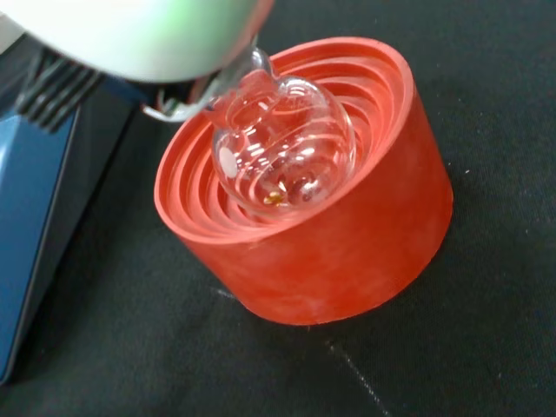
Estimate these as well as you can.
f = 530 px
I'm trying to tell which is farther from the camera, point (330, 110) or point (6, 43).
The more distant is point (6, 43).
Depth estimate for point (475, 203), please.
7.1 in or so.
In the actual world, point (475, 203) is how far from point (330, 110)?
Straight line: 2.3 in.
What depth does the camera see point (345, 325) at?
Roughly 6.8 in.
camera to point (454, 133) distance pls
It's roughly 8.1 in from the lens.
